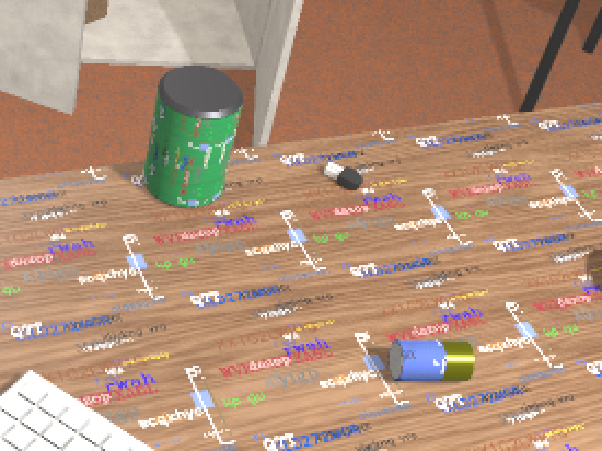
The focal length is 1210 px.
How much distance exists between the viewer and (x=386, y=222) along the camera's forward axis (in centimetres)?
113.0

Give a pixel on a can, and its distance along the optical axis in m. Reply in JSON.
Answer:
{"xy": [191, 136], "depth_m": 1.024}

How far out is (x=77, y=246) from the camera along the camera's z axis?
1020 millimetres

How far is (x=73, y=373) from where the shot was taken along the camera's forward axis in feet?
3.014

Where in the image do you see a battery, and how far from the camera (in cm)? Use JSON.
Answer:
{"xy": [430, 360], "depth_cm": 97.1}

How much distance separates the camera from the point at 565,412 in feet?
3.287

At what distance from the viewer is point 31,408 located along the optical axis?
86.8 cm
